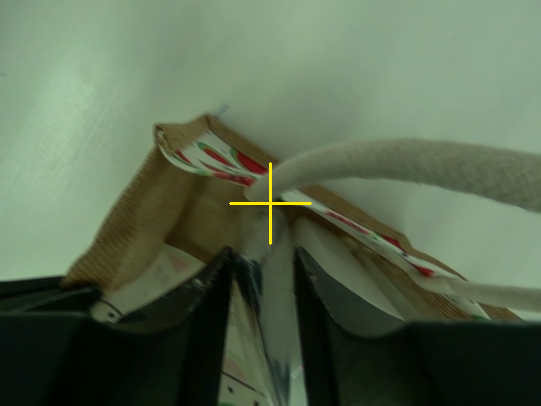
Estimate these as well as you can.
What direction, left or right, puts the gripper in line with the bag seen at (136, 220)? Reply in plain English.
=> Relative to the end effector, the bag seen at (136, 220) falls on the left.
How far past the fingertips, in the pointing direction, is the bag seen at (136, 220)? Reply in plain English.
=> In the gripper's forward direction, the gap from the tips to the bag seen at (136, 220) measures 0.030 m.
